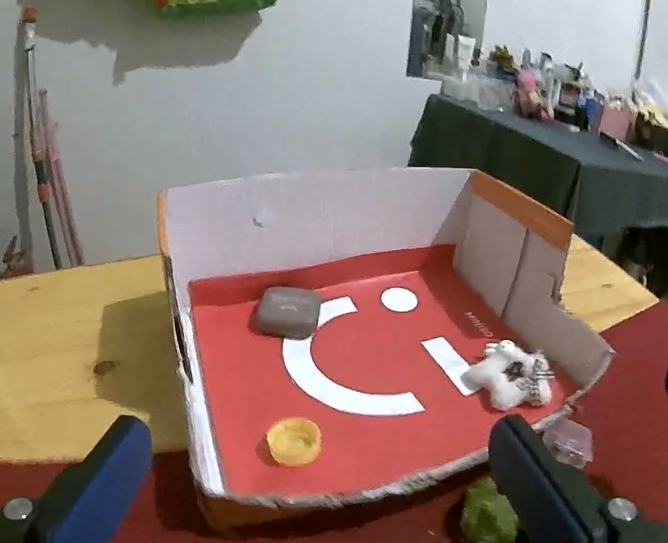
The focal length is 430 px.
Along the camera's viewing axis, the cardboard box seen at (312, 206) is 33.5 centimeters out.
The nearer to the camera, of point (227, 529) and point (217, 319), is point (227, 529).
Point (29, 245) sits 106.2 centimeters from the camera.
